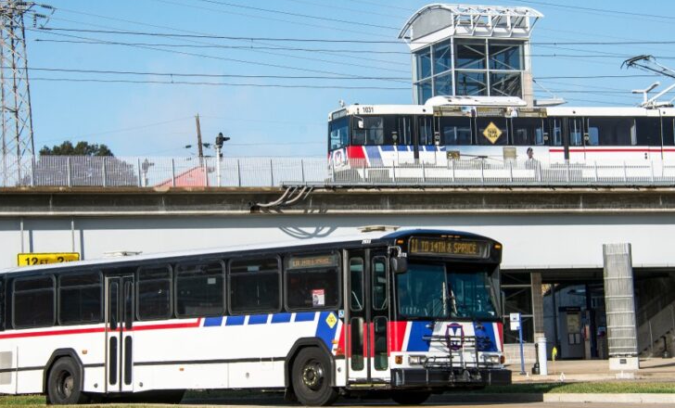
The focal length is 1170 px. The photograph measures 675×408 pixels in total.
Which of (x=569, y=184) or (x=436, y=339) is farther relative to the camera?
(x=569, y=184)

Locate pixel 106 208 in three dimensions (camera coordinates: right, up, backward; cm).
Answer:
(-772, -14, -3890)

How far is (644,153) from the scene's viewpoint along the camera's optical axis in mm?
49738

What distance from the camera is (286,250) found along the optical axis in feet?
69.8

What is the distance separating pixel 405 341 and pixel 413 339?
0.51ft

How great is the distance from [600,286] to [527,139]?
1007cm

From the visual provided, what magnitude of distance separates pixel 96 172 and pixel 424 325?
2160cm

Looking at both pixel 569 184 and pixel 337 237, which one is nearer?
pixel 337 237

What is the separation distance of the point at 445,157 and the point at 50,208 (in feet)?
53.7

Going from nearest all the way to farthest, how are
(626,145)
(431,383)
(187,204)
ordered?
(431,383), (187,204), (626,145)

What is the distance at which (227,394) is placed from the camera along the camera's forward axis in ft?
92.8

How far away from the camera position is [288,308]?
69.2 ft

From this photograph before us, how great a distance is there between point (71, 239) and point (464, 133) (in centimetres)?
1723

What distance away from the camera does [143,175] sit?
3945 centimetres

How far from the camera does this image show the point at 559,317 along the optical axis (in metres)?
56.4

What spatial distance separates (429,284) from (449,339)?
102cm

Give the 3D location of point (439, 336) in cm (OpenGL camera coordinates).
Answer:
(175, -228, -2016)

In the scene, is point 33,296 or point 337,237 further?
point 33,296

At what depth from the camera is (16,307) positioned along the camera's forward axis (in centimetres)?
2567

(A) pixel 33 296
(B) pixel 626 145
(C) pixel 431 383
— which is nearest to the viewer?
(C) pixel 431 383

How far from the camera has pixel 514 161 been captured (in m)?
46.6

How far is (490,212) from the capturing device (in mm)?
42710

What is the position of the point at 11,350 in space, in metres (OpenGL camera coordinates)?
(-7.16, -3.21, -25.57)
